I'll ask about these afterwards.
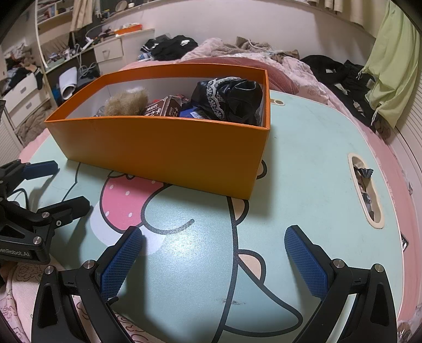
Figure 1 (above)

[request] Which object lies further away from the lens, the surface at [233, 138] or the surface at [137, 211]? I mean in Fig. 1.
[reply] The surface at [137, 211]
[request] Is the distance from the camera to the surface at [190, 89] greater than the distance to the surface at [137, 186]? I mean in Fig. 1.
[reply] Yes
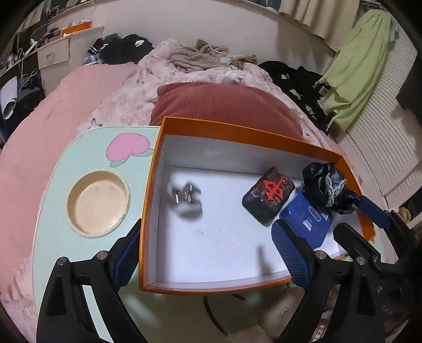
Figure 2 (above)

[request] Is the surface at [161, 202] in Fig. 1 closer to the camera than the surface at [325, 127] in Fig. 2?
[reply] Yes
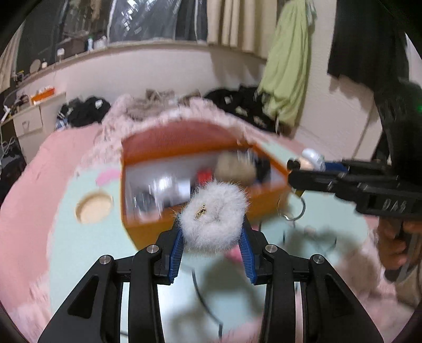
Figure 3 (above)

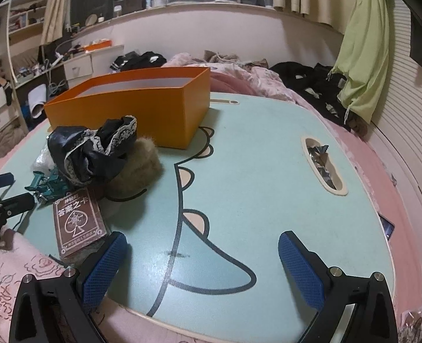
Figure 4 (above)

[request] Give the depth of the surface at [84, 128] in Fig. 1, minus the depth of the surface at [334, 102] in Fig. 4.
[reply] -0.756 m
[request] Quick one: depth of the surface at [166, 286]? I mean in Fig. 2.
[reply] Roughly 0.089 m
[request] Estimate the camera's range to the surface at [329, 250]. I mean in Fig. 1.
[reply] Roughly 0.093 m
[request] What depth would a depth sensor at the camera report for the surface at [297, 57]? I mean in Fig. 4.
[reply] Roughly 1.007 m
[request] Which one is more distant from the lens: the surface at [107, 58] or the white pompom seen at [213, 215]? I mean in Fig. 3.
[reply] The surface at [107, 58]
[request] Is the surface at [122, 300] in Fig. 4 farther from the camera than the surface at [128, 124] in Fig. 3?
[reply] No
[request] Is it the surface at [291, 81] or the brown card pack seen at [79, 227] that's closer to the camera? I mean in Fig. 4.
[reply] The brown card pack seen at [79, 227]
